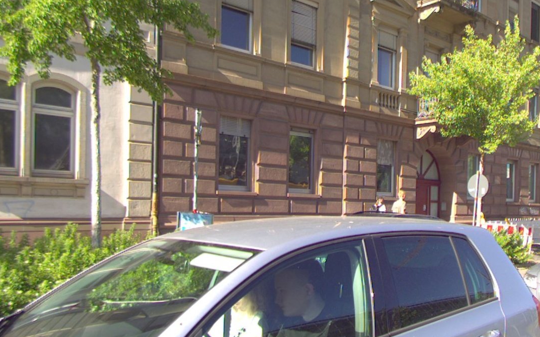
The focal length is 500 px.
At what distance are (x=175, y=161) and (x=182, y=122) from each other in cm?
93

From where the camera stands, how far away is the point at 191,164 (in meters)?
12.7

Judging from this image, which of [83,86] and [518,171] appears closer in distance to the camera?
[83,86]

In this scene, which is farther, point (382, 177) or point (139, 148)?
point (382, 177)

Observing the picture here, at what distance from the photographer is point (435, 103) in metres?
15.5

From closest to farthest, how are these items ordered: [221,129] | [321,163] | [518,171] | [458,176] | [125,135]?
[125,135] → [221,129] → [321,163] → [458,176] → [518,171]

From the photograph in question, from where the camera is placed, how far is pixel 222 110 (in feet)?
43.7

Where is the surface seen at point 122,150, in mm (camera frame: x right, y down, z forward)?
(-3331, -376, 11876)

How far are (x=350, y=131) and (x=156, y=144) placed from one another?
6.35 meters

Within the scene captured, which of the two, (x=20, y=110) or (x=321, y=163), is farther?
(x=321, y=163)

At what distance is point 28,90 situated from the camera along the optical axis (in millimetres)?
10863

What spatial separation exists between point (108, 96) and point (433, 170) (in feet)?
41.7

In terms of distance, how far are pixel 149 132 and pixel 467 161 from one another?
42.5 ft

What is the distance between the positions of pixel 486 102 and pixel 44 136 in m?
10.7

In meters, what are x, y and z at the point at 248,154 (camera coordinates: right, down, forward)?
(-0.56, -0.36, 13.95)

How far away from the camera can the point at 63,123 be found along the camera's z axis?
11.4m

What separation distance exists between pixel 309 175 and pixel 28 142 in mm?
7532

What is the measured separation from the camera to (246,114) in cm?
1373

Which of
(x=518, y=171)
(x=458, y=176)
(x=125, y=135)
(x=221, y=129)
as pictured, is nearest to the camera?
(x=125, y=135)

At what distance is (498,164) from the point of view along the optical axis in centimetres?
2081

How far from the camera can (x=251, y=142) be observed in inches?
547

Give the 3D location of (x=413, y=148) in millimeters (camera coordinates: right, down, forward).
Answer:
(5138, -712, 17525)

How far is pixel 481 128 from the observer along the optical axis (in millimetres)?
13329
